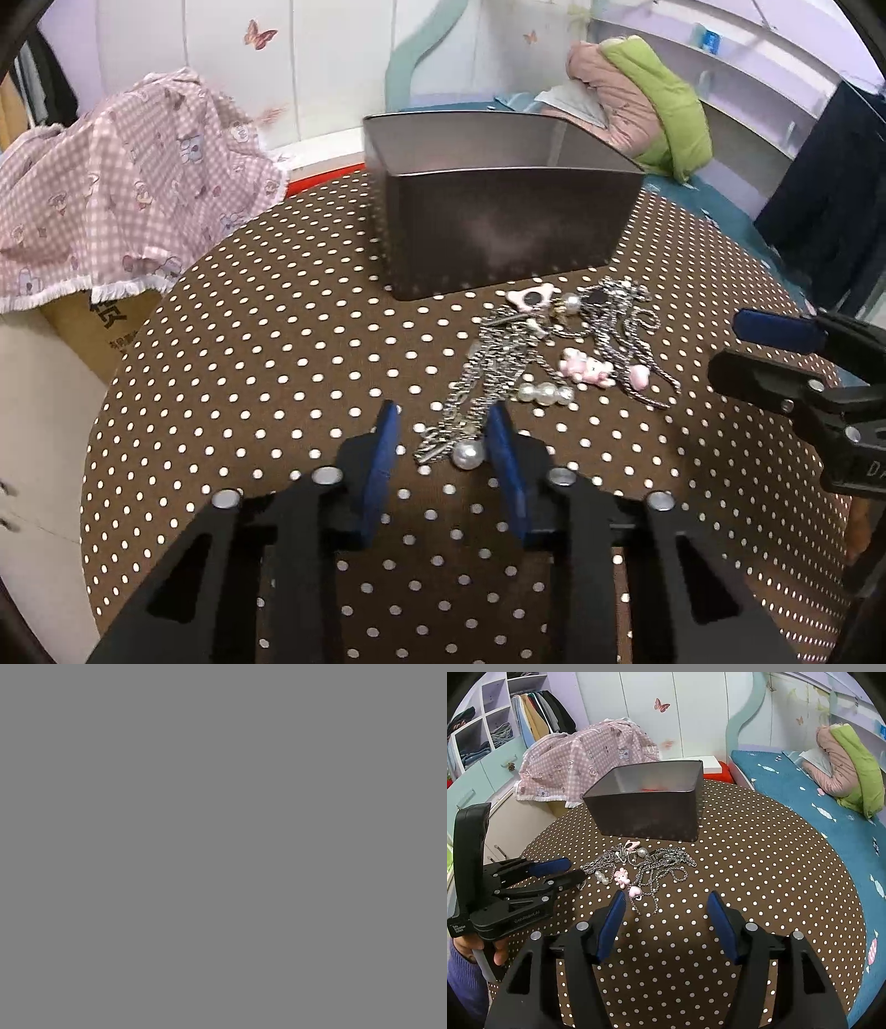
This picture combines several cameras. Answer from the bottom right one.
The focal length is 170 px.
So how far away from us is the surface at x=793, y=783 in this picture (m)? 0.768 m
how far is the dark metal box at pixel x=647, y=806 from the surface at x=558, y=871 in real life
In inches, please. 5.6 in
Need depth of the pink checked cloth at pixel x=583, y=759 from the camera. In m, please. 0.617 m
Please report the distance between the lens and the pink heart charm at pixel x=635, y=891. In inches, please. 6.2 in
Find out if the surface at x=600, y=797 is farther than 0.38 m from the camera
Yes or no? No
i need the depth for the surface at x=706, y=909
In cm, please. 14.4 cm
